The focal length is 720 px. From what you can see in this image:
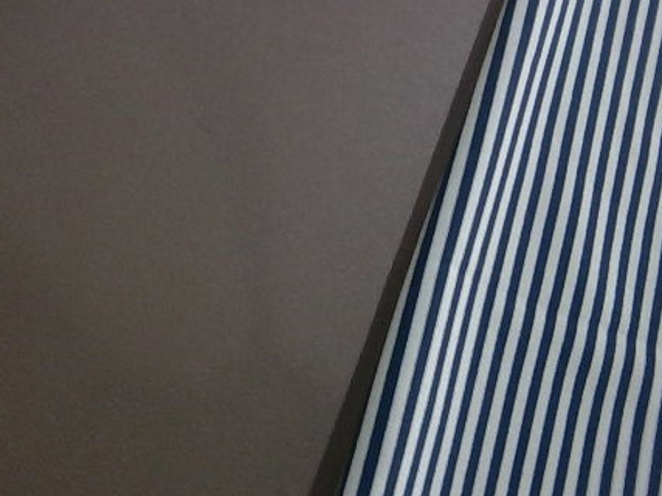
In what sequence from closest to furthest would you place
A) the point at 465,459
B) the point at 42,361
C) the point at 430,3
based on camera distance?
the point at 42,361
the point at 465,459
the point at 430,3

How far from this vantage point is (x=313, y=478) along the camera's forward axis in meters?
0.177

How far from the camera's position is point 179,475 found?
167 millimetres

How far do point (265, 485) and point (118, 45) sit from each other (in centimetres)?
11.6

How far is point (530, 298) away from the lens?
202 millimetres

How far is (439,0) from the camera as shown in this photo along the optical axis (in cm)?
21.3

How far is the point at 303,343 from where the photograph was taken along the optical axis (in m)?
0.182

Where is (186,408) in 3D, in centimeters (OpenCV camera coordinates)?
(-3.5, 3.8, 17.0)

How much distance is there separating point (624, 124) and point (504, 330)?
0.077 m

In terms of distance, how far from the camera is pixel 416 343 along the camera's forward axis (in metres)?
0.190

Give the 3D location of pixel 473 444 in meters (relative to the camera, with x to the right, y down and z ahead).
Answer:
(0.037, 0.051, 0.189)

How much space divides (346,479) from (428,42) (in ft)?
0.402

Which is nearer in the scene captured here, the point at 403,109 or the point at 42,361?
the point at 42,361

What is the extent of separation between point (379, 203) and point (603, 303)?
0.071 meters

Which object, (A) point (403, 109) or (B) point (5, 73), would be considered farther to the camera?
(A) point (403, 109)

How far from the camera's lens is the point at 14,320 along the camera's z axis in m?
0.162

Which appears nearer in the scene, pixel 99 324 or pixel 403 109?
pixel 99 324

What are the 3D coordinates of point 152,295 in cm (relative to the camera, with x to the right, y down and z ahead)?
(-4.3, 1.2, 17.3)

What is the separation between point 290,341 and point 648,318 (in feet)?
0.346

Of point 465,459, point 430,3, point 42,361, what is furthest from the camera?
point 430,3

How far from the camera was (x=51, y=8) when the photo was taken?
17.8 centimetres

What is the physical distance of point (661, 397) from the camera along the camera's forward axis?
0.208 meters

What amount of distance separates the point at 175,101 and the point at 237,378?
2.85 inches
